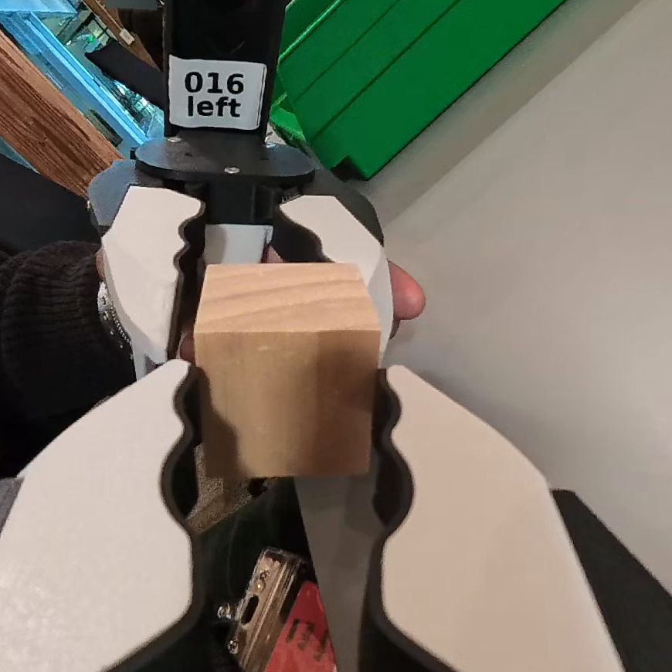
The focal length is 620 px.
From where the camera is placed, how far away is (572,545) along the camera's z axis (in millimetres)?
84

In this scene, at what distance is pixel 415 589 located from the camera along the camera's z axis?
7.5 cm

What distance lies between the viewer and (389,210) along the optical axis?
41.0 cm

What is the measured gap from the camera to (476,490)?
93 mm

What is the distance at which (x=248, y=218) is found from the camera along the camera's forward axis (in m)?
0.253

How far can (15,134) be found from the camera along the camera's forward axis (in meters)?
1.730

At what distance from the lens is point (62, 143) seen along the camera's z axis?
176.3 cm

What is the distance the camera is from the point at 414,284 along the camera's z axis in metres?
0.252
